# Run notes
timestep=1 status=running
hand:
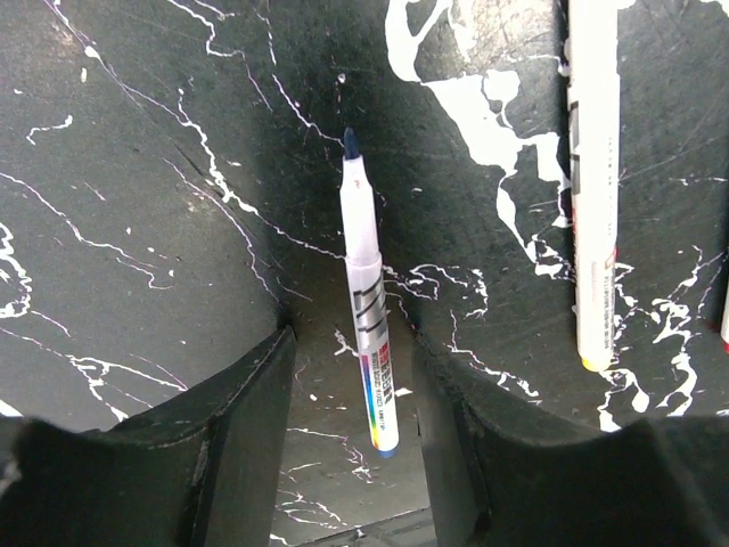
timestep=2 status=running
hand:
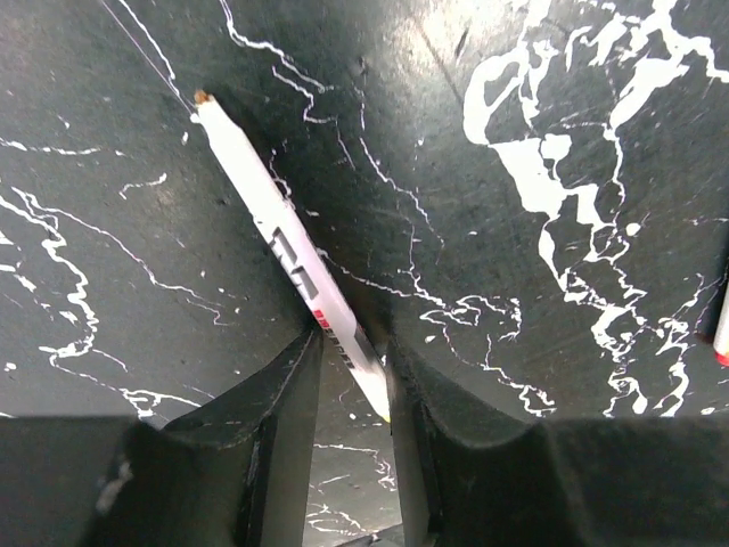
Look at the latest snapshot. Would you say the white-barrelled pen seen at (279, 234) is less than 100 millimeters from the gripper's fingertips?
Yes.
